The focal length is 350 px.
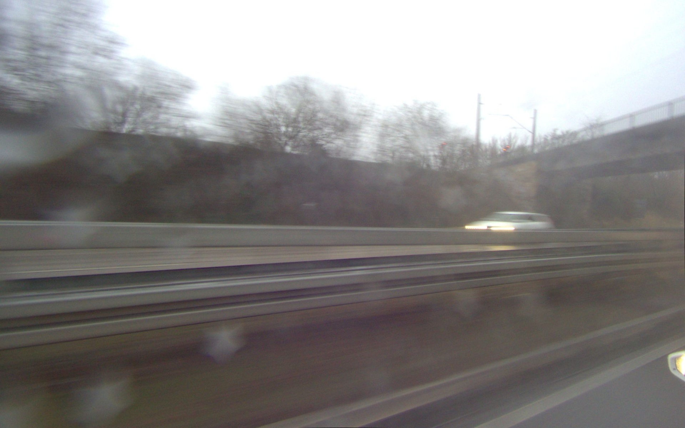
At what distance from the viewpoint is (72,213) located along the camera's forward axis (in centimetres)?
1652

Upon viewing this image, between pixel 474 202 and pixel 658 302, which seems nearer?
pixel 658 302

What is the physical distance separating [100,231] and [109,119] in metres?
5.41

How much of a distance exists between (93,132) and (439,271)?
22.4 meters

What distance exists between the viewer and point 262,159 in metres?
20.6

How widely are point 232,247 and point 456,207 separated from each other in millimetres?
27330

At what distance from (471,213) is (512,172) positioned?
9.26 meters

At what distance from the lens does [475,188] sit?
101ft

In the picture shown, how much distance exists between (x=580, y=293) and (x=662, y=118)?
1924 cm

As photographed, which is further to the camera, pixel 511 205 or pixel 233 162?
pixel 511 205

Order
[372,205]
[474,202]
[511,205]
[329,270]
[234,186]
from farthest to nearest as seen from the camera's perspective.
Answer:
[511,205]
[474,202]
[372,205]
[234,186]
[329,270]

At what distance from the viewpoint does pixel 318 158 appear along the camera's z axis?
27015 mm

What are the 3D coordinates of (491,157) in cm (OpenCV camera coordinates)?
(1292, -503, 3101)

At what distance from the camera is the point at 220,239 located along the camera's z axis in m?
3.14

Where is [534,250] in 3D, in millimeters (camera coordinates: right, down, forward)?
(3172, 543, 5879)

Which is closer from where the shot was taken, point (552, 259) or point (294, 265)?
point (294, 265)

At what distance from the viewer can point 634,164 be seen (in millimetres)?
27728

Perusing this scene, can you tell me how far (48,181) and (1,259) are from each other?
17488 millimetres

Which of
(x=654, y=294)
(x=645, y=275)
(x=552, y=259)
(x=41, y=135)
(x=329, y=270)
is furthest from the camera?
(x=41, y=135)

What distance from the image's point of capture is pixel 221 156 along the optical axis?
76.4 feet

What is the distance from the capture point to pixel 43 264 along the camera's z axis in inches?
99.7

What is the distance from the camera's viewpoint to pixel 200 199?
20.3 m

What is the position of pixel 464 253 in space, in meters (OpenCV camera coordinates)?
(1.70, 0.51, 4.99)
